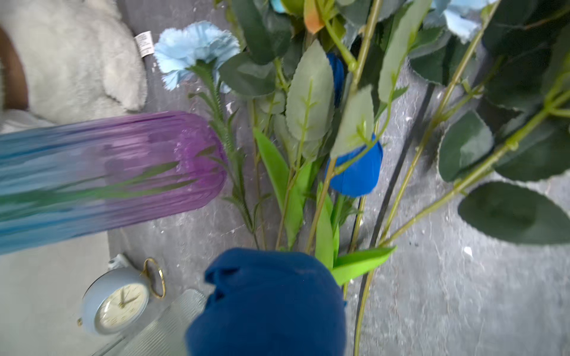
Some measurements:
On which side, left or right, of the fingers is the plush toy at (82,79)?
Left, as far as I can tell.

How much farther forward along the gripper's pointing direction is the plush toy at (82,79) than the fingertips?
That'd be 18.7 centimetres.

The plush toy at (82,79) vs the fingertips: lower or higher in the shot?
The plush toy at (82,79) is higher in the shot.

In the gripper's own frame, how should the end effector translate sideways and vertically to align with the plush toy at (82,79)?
You'd move 23.4 centimetres to the left and 7.2 centimetres up.

